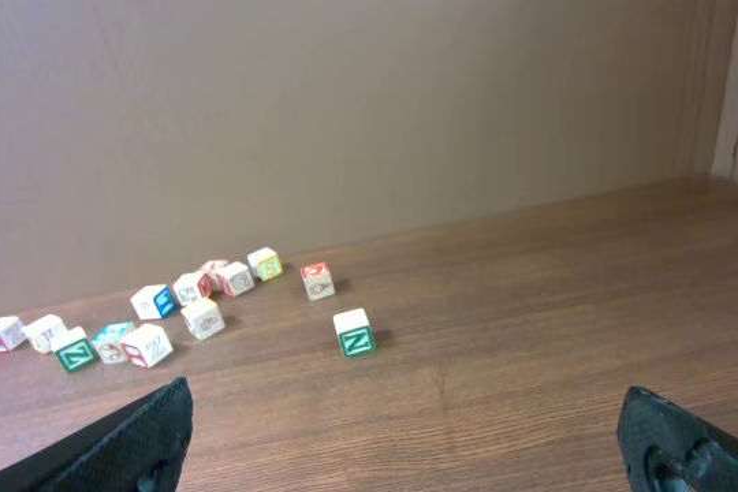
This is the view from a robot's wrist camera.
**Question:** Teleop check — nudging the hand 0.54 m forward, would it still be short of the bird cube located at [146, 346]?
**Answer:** no

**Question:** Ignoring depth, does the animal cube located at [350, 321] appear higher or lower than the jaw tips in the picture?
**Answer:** higher

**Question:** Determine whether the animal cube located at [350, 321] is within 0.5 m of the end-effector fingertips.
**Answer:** yes

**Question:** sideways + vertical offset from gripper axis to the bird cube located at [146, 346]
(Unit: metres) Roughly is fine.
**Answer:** 0.26 m left; 0.20 m down

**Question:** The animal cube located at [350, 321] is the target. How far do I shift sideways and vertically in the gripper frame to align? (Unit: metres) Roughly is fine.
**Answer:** 0.05 m left; 0.16 m down

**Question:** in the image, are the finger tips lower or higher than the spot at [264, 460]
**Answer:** higher

